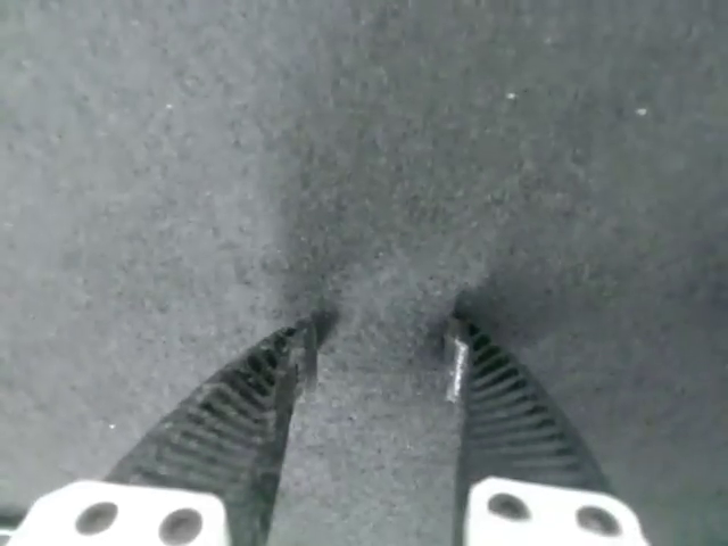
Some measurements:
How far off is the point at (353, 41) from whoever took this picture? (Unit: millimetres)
100 millimetres.
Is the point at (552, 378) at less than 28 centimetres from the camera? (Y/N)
Y.
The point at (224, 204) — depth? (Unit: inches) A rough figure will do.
5 inches.
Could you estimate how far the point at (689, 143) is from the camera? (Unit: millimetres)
102 millimetres.
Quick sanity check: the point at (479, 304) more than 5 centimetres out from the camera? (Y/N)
Y.
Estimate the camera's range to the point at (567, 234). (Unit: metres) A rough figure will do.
0.11 metres.
